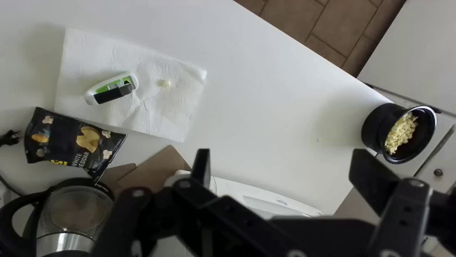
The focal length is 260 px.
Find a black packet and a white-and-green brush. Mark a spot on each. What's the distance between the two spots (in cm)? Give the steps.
Black packet: at (68, 142), depth ~ 52.9 cm
White-and-green brush: at (110, 89), depth ~ 50.6 cm
Difference in the image plane ~ 14.1 cm
Depth difference = 52.9 - 50.6 = 2.3 cm
Straight-line distance = sqrt(difference in the image plane**2 + depth difference**2) = sqrt(14.1**2 + 2.3**2) = 14.3 cm
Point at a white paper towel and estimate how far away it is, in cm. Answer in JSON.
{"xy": [185, 106], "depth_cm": 60.9}
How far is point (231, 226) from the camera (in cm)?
8.3
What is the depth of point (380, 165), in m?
0.132
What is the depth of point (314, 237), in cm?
8.6
